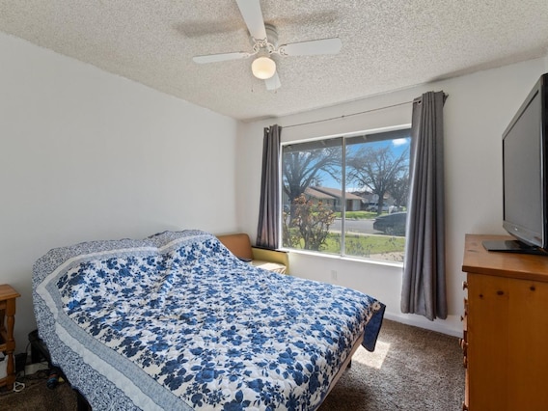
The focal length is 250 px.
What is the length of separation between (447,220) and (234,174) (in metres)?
2.80

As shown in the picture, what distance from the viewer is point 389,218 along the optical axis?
3.10 metres

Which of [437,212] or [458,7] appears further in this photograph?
[437,212]

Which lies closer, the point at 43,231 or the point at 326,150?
the point at 43,231

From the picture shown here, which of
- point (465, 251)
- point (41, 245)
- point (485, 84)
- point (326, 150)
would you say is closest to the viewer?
point (465, 251)

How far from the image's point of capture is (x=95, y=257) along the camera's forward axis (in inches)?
72.9

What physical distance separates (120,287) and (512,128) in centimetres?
289

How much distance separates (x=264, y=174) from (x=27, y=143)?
258 cm

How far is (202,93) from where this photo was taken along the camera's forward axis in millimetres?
2943

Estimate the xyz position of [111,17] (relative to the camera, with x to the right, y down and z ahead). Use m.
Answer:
(-1.12, -1.29, 1.69)

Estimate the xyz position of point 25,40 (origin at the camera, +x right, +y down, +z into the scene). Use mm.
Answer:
(-1996, -1327, 1949)

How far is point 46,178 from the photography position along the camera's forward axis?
208 centimetres

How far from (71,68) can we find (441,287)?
4.04 metres

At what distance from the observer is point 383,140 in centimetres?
312

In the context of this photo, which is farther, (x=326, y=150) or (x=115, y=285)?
(x=326, y=150)

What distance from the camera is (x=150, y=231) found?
2814 mm

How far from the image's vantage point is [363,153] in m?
3.26

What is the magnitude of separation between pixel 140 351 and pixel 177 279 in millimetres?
1000

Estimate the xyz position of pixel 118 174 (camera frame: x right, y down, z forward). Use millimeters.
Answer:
(-1608, -322, 2545)

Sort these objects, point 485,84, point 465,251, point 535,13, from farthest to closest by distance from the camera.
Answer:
1. point 485,84
2. point 535,13
3. point 465,251

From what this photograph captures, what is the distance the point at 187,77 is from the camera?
2.56 metres

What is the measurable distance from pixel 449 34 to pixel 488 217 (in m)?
1.65

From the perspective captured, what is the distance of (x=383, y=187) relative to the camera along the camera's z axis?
3123mm
